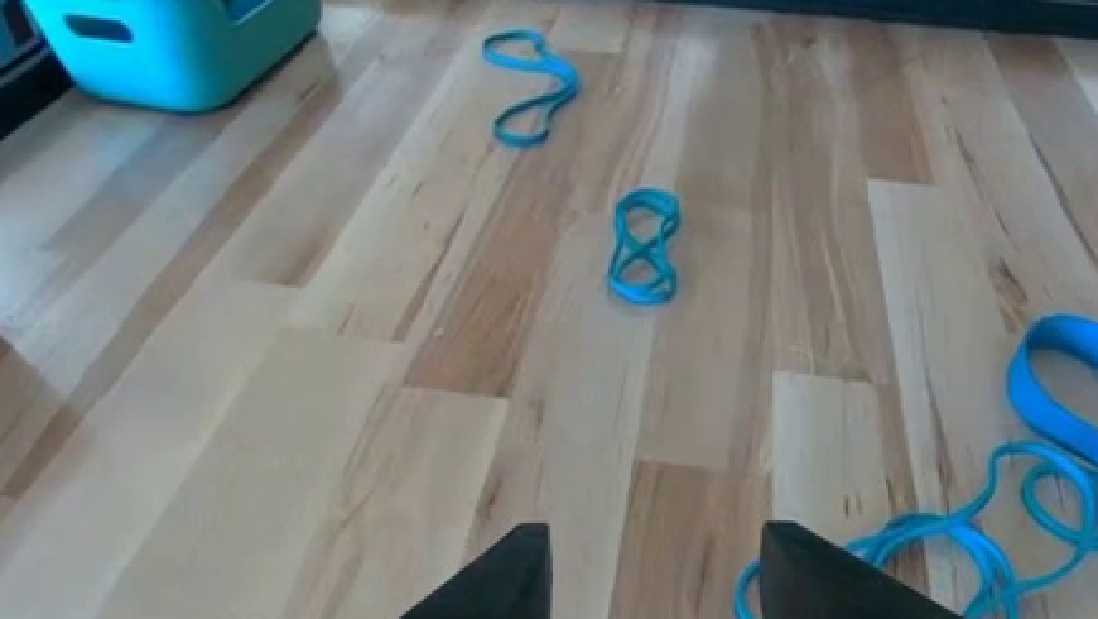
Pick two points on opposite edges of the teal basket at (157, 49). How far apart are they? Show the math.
True span ≈ 12.8 cm
Edges: (46, 36), (309, 36)
Span in the image = 309 − 46 = 263 px
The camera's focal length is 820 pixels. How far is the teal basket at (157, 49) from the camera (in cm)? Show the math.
Distance = focal length × true span / span in the image = 820 × 12.8 / 263 = 39.9 cm
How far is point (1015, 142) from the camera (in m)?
0.410
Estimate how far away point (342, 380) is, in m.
0.279
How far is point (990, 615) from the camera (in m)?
0.221
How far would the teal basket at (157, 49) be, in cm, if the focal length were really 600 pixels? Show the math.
Distance = focal length × true span / span in the image = 600 × 12.8 / 263 = 29.2 cm
